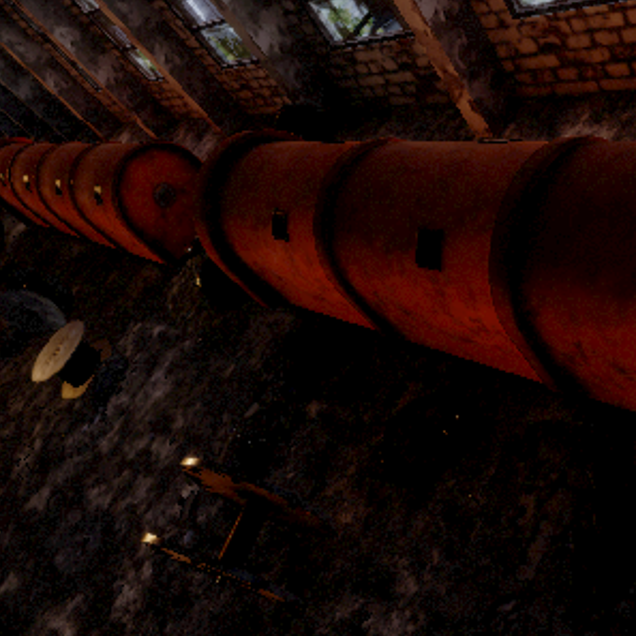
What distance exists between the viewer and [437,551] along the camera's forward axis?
7.01 metres

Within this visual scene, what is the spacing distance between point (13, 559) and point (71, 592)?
2.13 meters

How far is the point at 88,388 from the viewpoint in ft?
47.7

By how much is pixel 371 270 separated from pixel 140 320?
8.70 meters

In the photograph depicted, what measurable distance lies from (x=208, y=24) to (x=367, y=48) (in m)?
4.70

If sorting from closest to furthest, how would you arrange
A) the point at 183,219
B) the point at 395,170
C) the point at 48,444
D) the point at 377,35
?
1. the point at 395,170
2. the point at 377,35
3. the point at 48,444
4. the point at 183,219

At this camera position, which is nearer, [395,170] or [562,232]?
[562,232]

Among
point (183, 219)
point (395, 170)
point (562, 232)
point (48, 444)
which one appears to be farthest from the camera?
point (183, 219)

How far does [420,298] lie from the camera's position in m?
7.64

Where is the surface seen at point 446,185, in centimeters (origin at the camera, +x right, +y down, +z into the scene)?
(134, -130, 710)

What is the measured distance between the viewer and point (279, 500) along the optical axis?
729cm

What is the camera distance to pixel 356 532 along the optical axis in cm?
791

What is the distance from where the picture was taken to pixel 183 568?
9.52 m

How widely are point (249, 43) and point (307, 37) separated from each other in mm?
1082

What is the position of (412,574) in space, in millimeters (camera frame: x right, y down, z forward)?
(1027, 2802, 7041)

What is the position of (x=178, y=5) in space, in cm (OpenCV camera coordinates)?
(-287, -663, 1670)

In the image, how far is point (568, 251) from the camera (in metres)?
5.68

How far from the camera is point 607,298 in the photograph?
5402 millimetres

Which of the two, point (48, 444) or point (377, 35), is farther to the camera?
point (48, 444)

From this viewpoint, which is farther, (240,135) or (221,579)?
(240,135)

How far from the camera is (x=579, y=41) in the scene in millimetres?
9488

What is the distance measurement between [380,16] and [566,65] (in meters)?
4.73

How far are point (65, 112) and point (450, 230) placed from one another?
25792mm
